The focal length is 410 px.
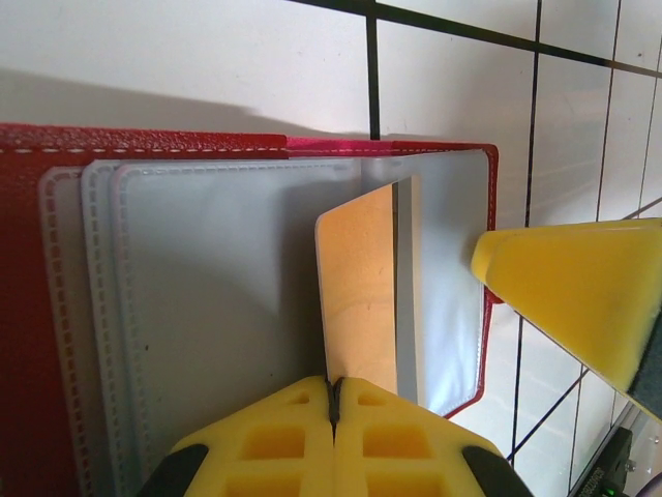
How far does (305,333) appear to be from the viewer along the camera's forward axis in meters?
0.097

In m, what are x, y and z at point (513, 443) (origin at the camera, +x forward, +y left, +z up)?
(0.217, -0.099, -0.103)

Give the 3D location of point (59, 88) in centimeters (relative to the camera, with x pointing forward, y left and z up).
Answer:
(6.5, 4.3, 2.6)

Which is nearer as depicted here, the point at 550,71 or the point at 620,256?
the point at 620,256

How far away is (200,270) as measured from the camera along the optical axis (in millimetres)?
78

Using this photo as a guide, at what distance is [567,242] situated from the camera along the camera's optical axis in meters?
0.095

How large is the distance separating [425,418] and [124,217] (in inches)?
2.44

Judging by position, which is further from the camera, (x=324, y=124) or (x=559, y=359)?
(x=559, y=359)

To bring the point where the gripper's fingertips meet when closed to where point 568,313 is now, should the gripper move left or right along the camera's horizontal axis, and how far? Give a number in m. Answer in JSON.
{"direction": "right", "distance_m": 0.053}

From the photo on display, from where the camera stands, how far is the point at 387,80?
0.113 m

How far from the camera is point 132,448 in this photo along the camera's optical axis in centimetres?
7.4

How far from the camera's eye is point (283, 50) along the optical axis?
9.1cm

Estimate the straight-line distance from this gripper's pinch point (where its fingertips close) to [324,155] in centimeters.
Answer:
5.7

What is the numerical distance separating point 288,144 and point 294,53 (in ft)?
0.069

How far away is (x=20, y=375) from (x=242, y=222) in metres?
0.044

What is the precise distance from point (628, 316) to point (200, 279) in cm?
8.7

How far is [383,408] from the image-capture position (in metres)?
0.076

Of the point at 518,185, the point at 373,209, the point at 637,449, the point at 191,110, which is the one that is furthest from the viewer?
the point at 637,449

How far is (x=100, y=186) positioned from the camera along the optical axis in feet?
0.214

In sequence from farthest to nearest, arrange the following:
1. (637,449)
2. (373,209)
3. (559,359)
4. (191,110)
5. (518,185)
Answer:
(637,449), (559,359), (518,185), (373,209), (191,110)

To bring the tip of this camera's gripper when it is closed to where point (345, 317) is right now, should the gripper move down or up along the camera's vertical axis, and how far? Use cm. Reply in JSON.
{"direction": "up", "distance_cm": 1.9}

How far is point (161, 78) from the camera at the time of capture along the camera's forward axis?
0.246ft

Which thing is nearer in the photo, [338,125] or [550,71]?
[338,125]

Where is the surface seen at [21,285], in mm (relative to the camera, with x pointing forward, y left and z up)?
(62, 47, -5)

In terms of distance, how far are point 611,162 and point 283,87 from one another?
25.0 centimetres

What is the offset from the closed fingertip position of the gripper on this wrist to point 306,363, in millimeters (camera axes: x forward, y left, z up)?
(5, 7, 7)

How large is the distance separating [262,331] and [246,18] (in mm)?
66
